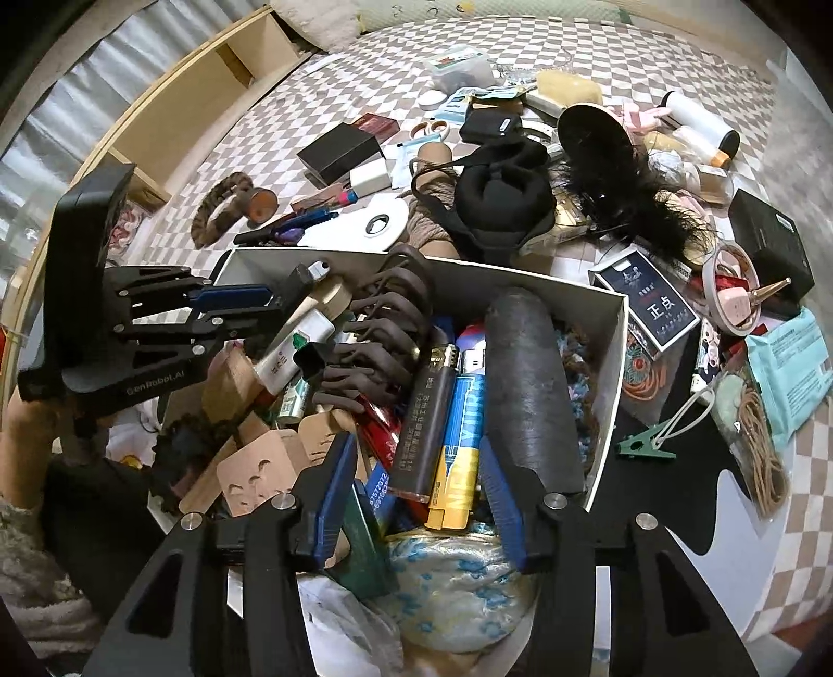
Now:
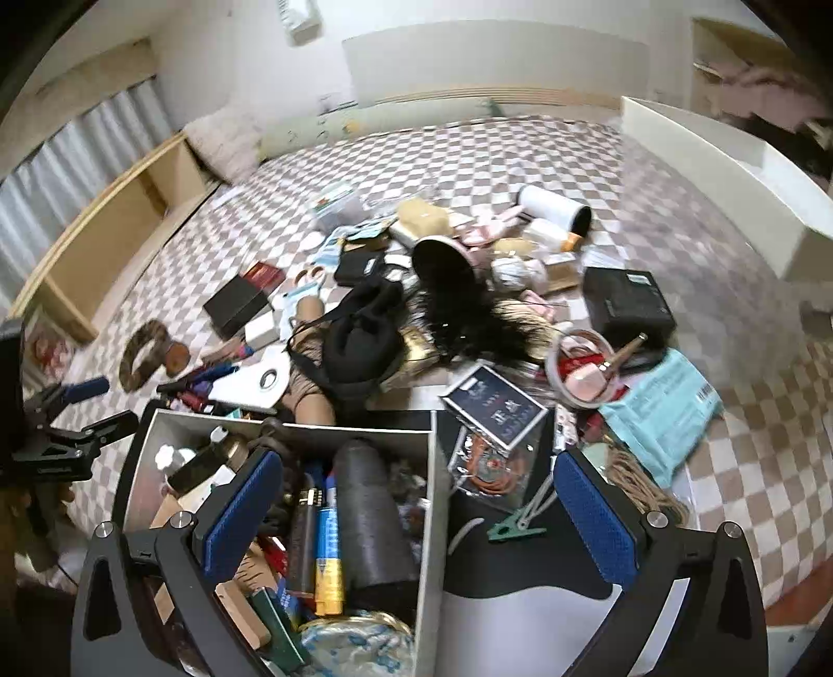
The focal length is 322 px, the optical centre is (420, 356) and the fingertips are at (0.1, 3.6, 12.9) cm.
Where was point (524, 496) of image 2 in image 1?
[662, 411]
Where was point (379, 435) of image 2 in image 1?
[553, 286]
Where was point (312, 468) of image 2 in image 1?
[442, 323]
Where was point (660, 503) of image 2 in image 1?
[772, 466]
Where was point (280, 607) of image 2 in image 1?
[369, 508]
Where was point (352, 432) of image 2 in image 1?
[518, 276]
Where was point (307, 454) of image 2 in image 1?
[437, 305]
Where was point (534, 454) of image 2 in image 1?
[675, 367]
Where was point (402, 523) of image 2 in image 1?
[575, 408]
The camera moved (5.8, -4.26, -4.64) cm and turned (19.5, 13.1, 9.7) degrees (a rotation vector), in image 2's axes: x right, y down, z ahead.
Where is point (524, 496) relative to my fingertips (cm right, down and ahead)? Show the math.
Match in image 1: (662, 411)
Lens distortion: too large to triangulate
Estimated depth ≈ 26.0 cm
Right of the camera ≈ 9.4 cm
Down from the camera ≈ 12.6 cm
From the fingertips = (right, down, depth) - fingertips = (9.4, 12.6, 26.0) - (0.1, 3.6, 12.9) = (9.3, 9.0, 13.1) cm
If I closed now, would that point be between the fingertips? no
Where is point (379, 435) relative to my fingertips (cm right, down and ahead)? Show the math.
Match in image 1: (553, 286)
Lens distortion: too large to triangulate
Estimated depth ≈ 21.0 cm
Right of the camera ≈ -2.7 cm
Down from the camera ≈ 5.3 cm
From the fingertips = (right, down, depth) - fingertips = (-2.7, 5.3, 21.0) - (0.1, 3.6, 12.9) = (-2.8, 1.7, 8.1) cm
If I closed now, would that point be between the fingertips? no
